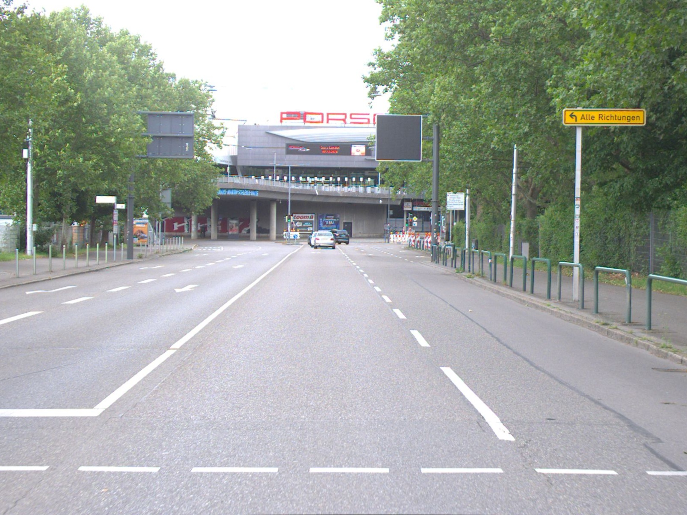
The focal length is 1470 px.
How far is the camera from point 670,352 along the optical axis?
19.5m

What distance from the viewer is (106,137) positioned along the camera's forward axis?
71.4 meters

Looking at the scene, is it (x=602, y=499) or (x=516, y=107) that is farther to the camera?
(x=516, y=107)

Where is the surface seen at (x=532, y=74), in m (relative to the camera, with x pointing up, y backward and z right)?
(5.51, -44.29, 5.71)

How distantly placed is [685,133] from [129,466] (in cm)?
3594

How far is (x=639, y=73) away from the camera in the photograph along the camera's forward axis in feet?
109

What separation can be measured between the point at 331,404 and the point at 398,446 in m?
2.39

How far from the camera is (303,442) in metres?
10.6

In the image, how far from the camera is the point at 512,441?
10785 millimetres

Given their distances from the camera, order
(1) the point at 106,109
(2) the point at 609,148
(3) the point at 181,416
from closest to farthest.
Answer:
(3) the point at 181,416 → (2) the point at 609,148 → (1) the point at 106,109

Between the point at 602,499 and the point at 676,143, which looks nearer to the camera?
the point at 602,499

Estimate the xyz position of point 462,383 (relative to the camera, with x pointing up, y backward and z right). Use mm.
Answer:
(-1284, -15088, 1224)

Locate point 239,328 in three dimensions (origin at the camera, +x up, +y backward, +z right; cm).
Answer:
(-107, -2259, -159)

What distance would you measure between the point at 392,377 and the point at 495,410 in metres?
2.96

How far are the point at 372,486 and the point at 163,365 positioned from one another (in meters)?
7.90

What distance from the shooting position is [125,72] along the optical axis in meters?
73.3

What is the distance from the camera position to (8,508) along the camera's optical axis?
808cm

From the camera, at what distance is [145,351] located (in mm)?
18208

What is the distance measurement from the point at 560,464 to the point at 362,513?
2.28 m

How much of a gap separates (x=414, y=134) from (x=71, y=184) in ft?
59.1

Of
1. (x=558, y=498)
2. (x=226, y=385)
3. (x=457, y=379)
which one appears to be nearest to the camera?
(x=558, y=498)

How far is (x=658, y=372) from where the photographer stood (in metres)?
17.1

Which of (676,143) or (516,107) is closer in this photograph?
(676,143)
